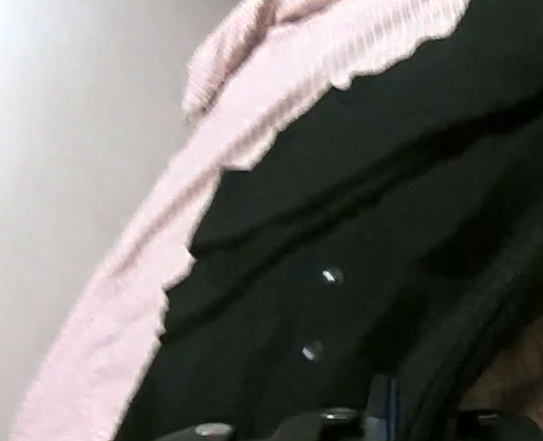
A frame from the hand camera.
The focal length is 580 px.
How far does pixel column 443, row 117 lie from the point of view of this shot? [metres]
Around 0.340 m
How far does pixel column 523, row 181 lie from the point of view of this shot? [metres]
Around 0.251 m
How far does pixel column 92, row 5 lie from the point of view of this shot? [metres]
Around 2.468 m
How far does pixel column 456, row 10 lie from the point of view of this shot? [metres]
Around 0.526 m
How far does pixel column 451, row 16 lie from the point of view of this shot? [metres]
Around 0.528 m
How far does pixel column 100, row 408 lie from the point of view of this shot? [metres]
Around 0.521 m
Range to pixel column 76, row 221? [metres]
Around 2.070 m
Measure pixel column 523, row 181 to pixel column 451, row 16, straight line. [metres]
Around 0.338 m
